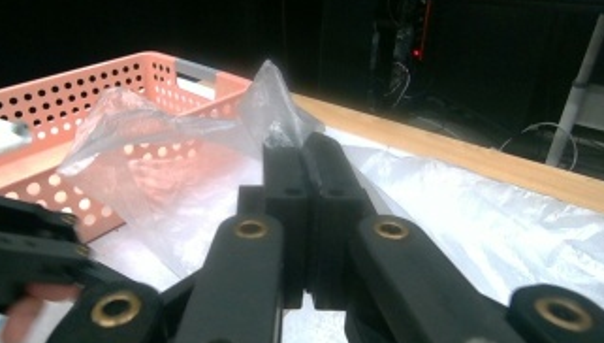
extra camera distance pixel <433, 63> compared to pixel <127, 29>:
0.915 meters.
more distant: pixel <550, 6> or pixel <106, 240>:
Pixel <550, 6>.
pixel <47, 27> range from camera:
0.889 meters.
